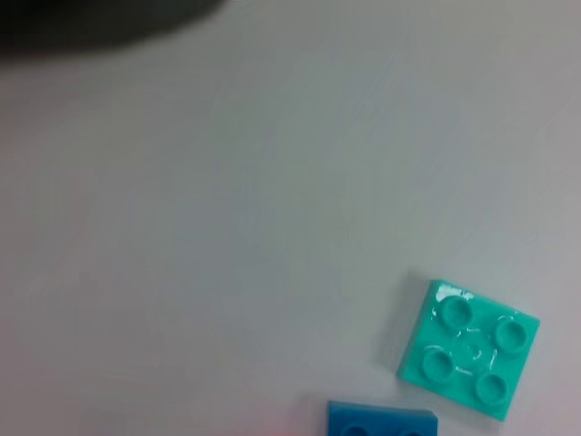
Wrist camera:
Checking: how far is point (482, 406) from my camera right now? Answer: Maybe 182 mm.
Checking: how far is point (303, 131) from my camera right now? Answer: Maybe 198 mm.
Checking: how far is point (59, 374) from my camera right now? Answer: Maybe 190 mm.
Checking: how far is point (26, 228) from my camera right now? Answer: Maybe 196 mm.
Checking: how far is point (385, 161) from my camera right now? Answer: Maybe 197 mm.
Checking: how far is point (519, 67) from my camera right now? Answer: Maybe 200 mm.
